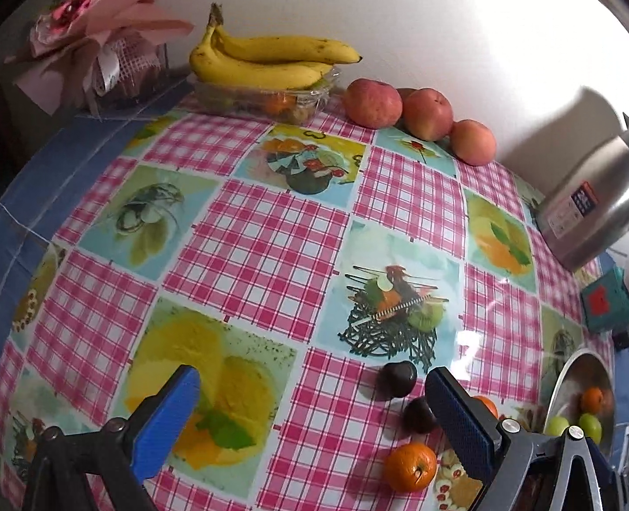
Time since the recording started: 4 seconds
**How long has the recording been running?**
The recording has been running for 4 seconds.

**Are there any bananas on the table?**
Yes, there are bananas on the table.

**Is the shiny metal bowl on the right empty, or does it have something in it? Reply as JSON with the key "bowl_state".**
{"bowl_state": "has something in it"}

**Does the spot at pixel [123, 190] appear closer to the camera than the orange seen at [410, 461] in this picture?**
No.

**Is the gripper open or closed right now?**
It is open.

